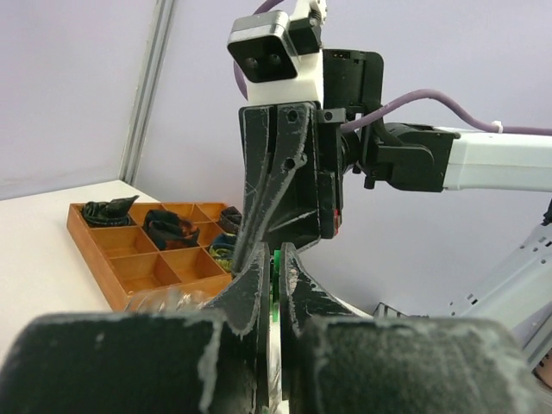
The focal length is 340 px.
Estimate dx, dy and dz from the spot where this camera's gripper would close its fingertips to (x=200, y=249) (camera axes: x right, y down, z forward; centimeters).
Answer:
(-14.6, 6.0, 46.7)

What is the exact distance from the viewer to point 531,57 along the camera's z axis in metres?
0.580

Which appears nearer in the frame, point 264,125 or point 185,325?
point 185,325

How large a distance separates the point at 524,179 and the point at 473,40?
1.324 feet

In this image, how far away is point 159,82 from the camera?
0.836m

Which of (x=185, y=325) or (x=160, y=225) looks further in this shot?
(x=160, y=225)

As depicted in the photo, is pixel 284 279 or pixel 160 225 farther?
pixel 160 225

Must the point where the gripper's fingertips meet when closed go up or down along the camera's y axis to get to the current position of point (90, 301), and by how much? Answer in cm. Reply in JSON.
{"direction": "down", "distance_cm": 11.6}

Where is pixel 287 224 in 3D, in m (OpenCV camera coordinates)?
(0.004, 0.013, 0.231)

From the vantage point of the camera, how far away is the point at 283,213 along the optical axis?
9.17 inches

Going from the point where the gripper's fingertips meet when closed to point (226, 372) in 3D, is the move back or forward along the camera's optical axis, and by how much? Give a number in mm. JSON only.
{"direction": "back", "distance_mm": 112}

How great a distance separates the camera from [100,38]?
2.206ft

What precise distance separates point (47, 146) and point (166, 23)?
38.7 cm

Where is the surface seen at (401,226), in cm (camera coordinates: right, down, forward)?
(25.6, 4.3, 71.5)

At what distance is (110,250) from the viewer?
58.5 cm

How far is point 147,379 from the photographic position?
0.030 metres

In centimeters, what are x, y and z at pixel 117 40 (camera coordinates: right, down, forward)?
(-35.0, -35.4, 71.3)

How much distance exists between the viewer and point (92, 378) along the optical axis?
3.0 centimetres

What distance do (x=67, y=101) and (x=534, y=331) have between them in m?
1.049

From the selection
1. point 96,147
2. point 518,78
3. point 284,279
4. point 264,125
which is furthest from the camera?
point 96,147

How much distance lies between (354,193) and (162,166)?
1.653ft

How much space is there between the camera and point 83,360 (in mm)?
31

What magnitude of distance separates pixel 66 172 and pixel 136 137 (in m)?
0.192

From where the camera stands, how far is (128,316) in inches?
1.34

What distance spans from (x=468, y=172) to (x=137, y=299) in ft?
1.403

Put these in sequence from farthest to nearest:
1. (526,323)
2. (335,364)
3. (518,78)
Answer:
(526,323), (518,78), (335,364)

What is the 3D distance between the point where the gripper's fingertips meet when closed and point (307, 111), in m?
0.110
